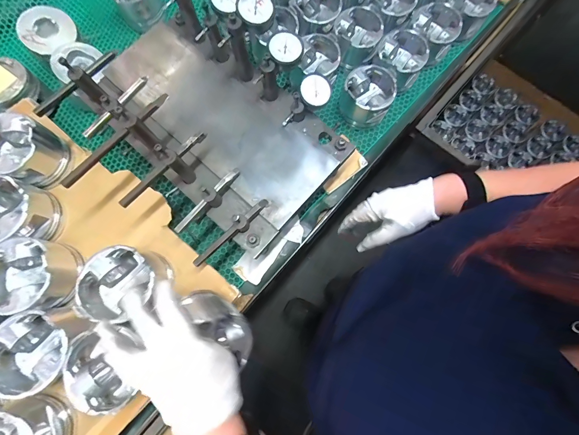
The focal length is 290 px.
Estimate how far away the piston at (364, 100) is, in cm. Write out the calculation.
Edge pixels: (368, 64), (368, 128)
Real size ≈ 13.5 cm
Apparent size = 128 − 64 = 64 px
Depth = focal length × real size / apparent size = 290 × 13.5 / 64 = 61.2 cm
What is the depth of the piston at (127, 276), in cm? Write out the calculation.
Edge pixels: (77, 279), (173, 279)
Real size ≈ 13.8 cm
Apparent size = 173 − 77 = 96 px
Depth = focal length × real size / apparent size = 290 × 13.8 / 96 = 41.7 cm
